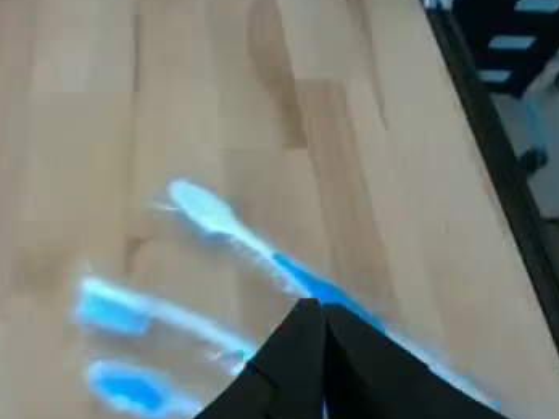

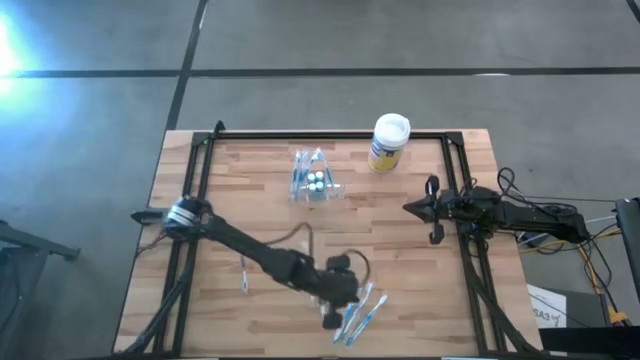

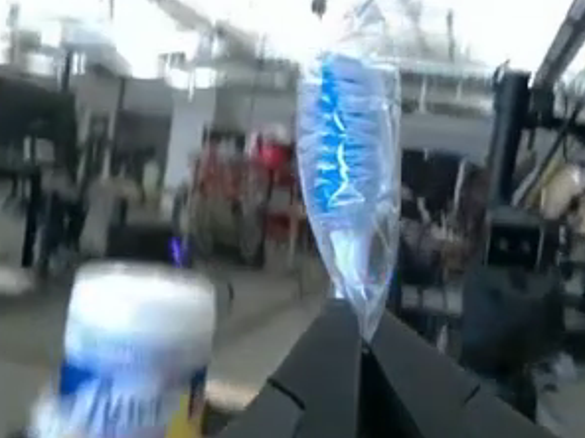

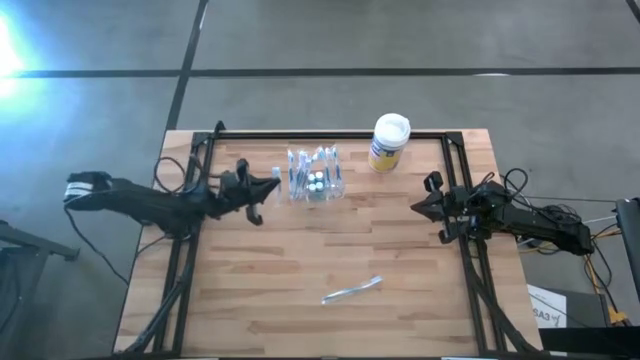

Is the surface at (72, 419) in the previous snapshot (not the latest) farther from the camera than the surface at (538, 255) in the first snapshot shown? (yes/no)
Yes.

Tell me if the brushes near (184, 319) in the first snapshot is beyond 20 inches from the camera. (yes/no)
No.

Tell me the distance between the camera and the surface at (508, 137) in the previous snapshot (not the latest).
43.6 inches.

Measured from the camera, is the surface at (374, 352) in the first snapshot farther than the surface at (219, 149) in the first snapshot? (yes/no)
No.

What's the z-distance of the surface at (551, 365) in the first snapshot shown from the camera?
8.9 inches.

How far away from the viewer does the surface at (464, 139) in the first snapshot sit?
11.4 inches.

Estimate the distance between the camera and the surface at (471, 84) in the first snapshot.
12.3 inches.

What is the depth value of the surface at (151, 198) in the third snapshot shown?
197.5 inches.

